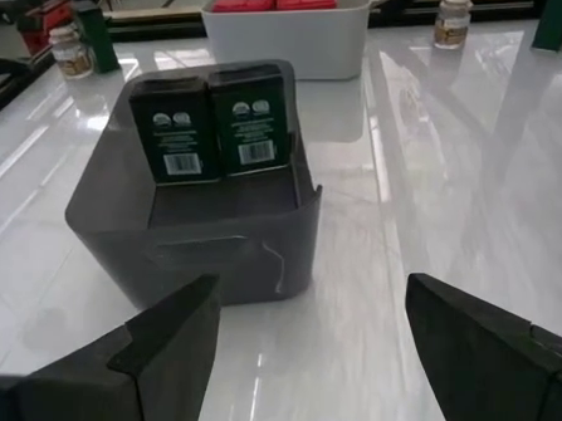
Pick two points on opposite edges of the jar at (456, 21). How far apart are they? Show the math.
True size ~ 3.9 cm
Endpoints: (438, 17), (468, 25)
Size in the image = sqrt((468 - 438)**2 + (25 - 17)**2) = 31 px
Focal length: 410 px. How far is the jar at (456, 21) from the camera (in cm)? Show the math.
Depth = focal length * true size / size in the image = 410 * 3.9 / 31 = 51.6 cm
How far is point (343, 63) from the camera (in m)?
0.467
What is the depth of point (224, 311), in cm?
26.3
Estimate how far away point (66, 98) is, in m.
0.514
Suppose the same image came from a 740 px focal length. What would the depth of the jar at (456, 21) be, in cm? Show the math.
Depth = focal length * true size / size in the image = 740 * 3.9 / 31 = 93.1 cm
